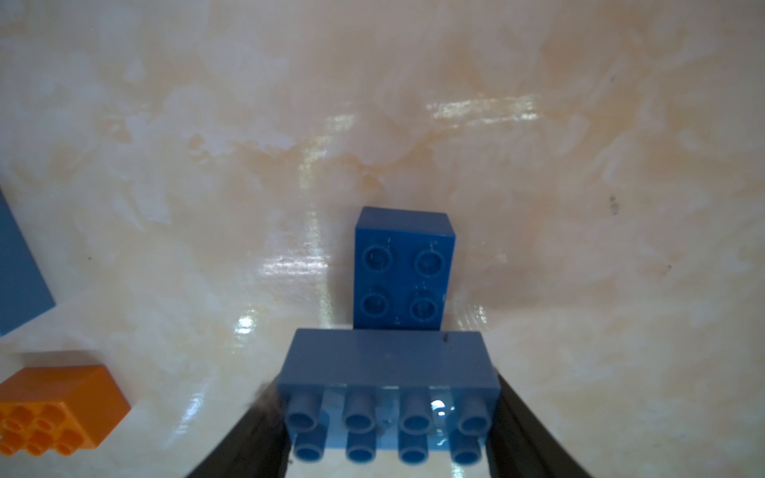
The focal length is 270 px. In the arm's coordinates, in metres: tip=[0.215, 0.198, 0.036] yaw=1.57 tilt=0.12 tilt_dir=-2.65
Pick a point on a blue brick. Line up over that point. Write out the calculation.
Blue brick: pixel (405, 241)
Spot straight below the gripper: (385, 384)
Error right in the image ≈ 0.006 m
Error up in the image ≈ 0.050 m
Image right, in the arm's axes = (cos(yaw), sin(yaw)) = (cos(1.57), sin(1.57)) = (0.001, 1.000)
Image up, in the arm's axes = (-sin(yaw), cos(yaw)) = (-1.000, 0.001)
Move = error right × image right + error up × image up = 0.006 × (0.001, 1.000) + 0.050 × (-1.000, 0.001) = (-0.050, 0.006) m
New position = tip + move = (0.215, 0.198) + (-0.050, 0.006) = (0.165, 0.204) m
Distance to move = √((-0.050)² + 0.006²) = 0.050 m
Already lined up (within 0.02 m)? 0.050 ≥ 0.02, so no
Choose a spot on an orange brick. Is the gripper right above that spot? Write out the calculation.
Orange brick: pixel (78, 402)
Spot straight below the gripper: (385, 384)
Error right in the image ≈ -0.146 m
Error up in the image ≈ -0.036 m
Image right, in the arm's axes = (cos(yaw), sin(yaw)) = (cos(1.57), sin(1.57)) = (0.001, 1.000)
Image up, in the arm's axes = (-sin(yaw), cos(yaw)) = (-1.000, 0.001)
Move = error right × image right + error up × image up = -0.146 × (0.001, 1.000) + (-0.036) × (-1.000, 0.001) = (0.036, -0.146) m
New position = tip + move = (0.215, 0.198) + (0.036, -0.146) = (0.251, 0.052) m
Distance to move = √(0.036² + (-0.146)²) = 0.150 m
Lined up (within 0.02 m)? 0.150 ≥ 0.02, so no
